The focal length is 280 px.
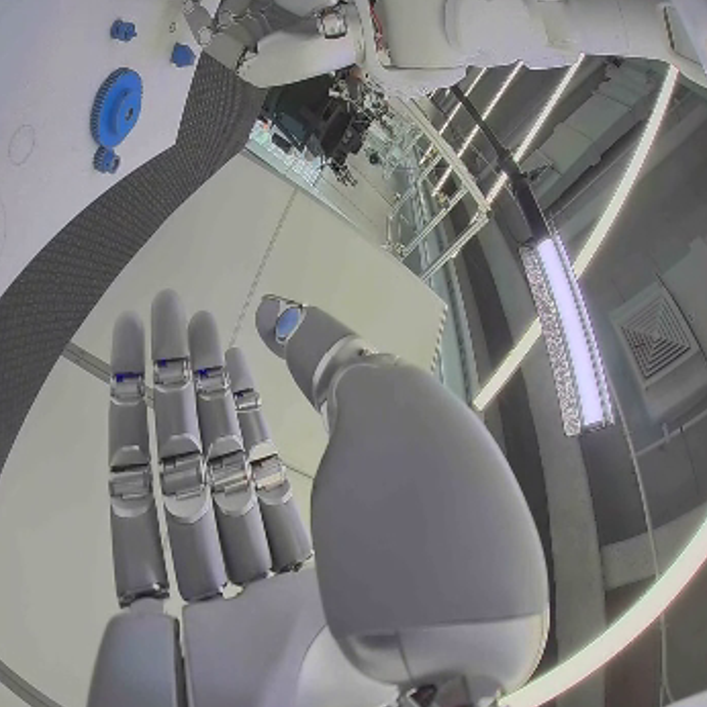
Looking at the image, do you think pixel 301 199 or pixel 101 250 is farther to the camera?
pixel 301 199

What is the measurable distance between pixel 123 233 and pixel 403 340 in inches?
52.71

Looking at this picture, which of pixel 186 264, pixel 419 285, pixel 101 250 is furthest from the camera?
pixel 419 285

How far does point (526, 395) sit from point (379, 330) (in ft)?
5.28

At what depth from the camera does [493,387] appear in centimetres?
158.3

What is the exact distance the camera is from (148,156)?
26.3cm

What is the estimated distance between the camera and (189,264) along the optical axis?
1156mm

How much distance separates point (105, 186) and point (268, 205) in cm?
114.9

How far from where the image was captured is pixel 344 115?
5.296 ft

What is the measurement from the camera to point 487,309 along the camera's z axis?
2.69m

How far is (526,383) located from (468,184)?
5.089 ft

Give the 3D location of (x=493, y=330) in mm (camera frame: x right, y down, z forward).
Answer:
(1375, -215, 2561)

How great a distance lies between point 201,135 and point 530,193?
730mm

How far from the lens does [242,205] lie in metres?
1.22

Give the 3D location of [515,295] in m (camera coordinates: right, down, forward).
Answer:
(1.542, -0.481, 2.406)

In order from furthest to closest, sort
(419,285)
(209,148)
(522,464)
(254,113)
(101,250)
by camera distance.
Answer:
(522,464)
(419,285)
(254,113)
(209,148)
(101,250)

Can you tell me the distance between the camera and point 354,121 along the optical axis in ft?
5.47

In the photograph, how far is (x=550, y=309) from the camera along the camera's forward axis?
1.789ft

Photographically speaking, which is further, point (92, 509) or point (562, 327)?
point (92, 509)

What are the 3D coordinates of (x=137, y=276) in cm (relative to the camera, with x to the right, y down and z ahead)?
(-98.4, -32.6, 103.1)

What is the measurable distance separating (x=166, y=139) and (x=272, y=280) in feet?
3.36

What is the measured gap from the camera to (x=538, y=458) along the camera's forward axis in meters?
1.91

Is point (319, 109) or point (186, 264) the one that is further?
point (319, 109)
